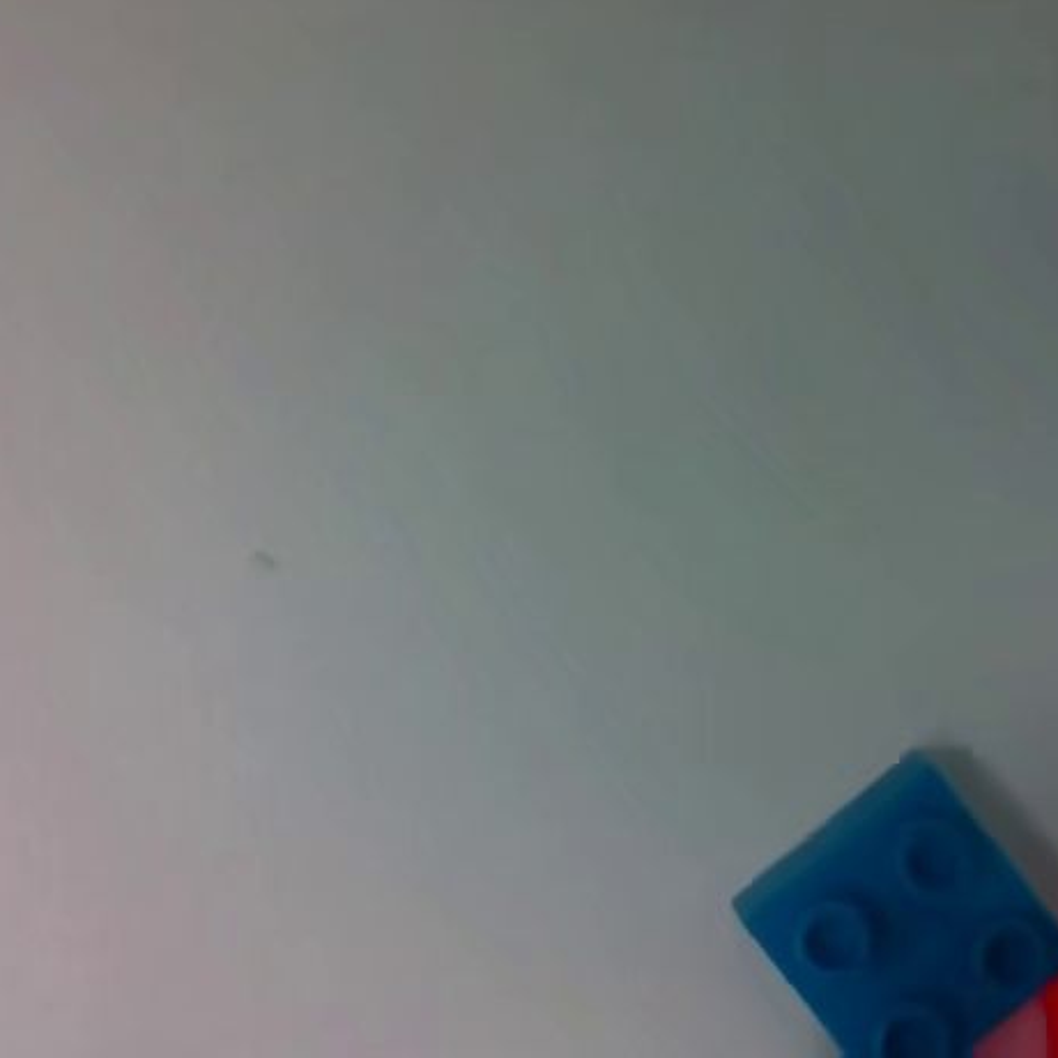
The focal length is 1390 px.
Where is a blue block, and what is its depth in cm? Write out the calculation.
Location: (900, 921)
Edge pixels: (810, 1006), (1003, 853)
Size in pixels = sqrt((1003 - 810)^2 + (1006 - 853)^2) = 246 px
Physical size: about 3.0 cm
Distance = focal length * physical size / size in pixels = 1390 * 3.0 / 246 = 17.0 cm
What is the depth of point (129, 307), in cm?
16.8
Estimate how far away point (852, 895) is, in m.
0.17
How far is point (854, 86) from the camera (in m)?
0.18
